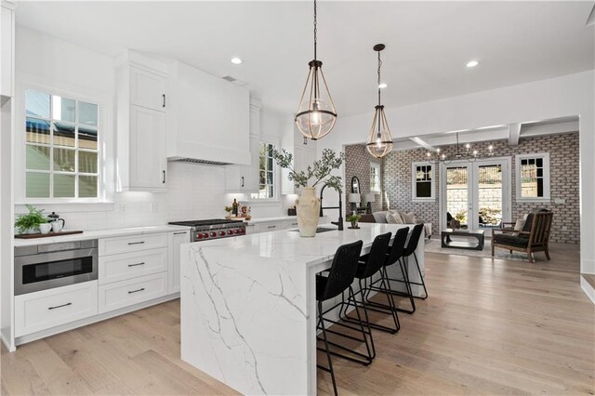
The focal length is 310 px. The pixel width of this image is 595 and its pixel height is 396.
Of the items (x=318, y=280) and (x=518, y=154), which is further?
(x=518, y=154)

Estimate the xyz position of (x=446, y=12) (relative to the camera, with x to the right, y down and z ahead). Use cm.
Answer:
(144, -179, 298)

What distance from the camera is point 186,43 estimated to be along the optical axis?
3.54 meters

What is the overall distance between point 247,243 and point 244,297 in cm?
52

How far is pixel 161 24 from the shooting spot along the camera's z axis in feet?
10.4

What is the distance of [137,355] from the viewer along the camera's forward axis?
2438mm

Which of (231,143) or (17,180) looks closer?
(17,180)

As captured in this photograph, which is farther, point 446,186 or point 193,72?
point 446,186

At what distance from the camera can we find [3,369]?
2258mm

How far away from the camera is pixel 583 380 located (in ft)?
6.82

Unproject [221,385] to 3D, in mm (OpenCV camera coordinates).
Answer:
(-508, 1256, 2072)

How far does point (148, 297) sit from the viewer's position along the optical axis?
138 inches

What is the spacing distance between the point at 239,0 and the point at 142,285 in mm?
3093

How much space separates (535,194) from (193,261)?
9.38 metres

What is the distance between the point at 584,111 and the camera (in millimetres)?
4496

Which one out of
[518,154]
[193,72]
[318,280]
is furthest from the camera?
[518,154]

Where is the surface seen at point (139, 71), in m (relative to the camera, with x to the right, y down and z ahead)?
(-1.91, -1.54, 3.75)

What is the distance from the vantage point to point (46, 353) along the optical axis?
98.3 inches

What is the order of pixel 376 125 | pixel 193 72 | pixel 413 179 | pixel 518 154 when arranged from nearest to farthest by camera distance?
1. pixel 193 72
2. pixel 376 125
3. pixel 518 154
4. pixel 413 179

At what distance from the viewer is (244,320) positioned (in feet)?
6.56

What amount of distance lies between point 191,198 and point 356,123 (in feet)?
12.5

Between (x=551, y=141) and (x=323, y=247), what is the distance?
8.91 m

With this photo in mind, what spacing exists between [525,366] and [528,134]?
7113mm
